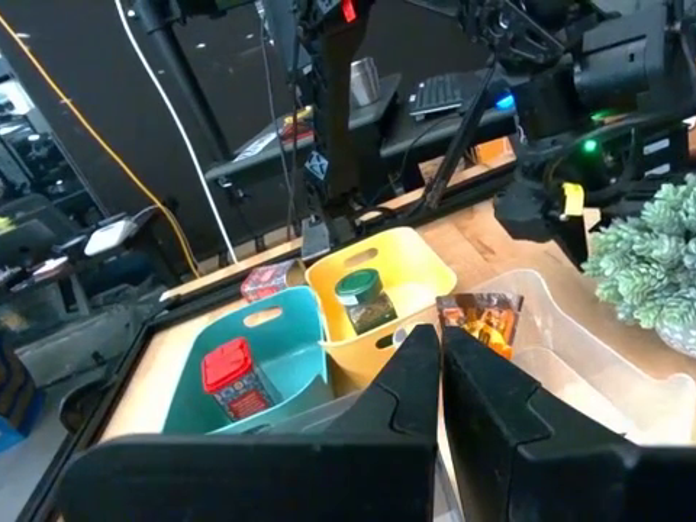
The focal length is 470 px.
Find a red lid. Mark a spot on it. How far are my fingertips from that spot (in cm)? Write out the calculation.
Where the fingertips would meet: pixel (426, 347), depth ≈ 11.0 cm
Red lid: pixel (228, 361), depth ≈ 44.7 cm
Ahead = object depth − fingertip depth = 44.7 − 11.0 = 33.7 cm
Right of the fingertips ≈ -15.7 cm
Down from the fingertips ≈ 7.3 cm
Straight-line distance = √(ahead² + right² + down²) = √(33.7² + (-15.7)² + 7.3²) = 37.9 cm
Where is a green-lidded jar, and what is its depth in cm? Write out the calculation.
Location: (364, 299)
Opposite edges: (352, 273), (376, 326)
Apparent span = √((376 − 352)² + (326 − 273)²) = 58 px
Real span ≈ 5.5 cm
Depth = focal length × real span ÷ apparent span = 470 × 5.5 ÷ 58 = 44.6 cm
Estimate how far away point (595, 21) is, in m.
0.359
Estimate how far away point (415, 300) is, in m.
0.583
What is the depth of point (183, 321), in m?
0.790
